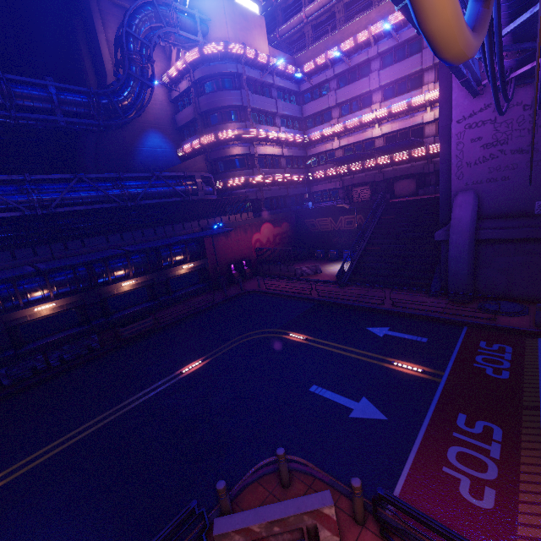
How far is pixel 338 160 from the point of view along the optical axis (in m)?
31.1

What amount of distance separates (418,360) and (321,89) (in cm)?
3401

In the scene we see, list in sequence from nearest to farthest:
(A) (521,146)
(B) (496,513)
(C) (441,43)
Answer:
(C) (441,43) < (B) (496,513) < (A) (521,146)

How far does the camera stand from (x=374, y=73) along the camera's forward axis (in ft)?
92.7

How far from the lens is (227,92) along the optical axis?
27.2 m

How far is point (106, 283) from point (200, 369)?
1229cm

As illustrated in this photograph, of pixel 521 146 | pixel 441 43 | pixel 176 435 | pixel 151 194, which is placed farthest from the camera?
pixel 151 194

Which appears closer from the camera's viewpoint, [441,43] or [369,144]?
[441,43]

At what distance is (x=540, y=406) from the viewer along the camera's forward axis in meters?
8.32

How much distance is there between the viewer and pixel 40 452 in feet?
31.0

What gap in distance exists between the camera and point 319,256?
3180cm

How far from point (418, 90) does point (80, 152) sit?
32867 millimetres

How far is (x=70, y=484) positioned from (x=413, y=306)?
17.0m

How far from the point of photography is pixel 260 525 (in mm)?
5395

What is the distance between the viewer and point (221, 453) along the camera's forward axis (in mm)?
8352

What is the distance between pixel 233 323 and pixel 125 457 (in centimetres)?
985

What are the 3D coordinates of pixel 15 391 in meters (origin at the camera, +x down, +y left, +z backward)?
(6.06, 12.73, -13.52)

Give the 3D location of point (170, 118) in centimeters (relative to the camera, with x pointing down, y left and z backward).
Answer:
(-1775, 1172, -3164)

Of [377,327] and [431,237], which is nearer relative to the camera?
[377,327]

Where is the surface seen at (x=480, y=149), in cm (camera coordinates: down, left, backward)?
(-653, -1131, -1457)

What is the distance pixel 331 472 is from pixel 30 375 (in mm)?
16318

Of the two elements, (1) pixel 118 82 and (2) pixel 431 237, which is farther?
(1) pixel 118 82

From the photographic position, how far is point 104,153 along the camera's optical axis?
26953mm
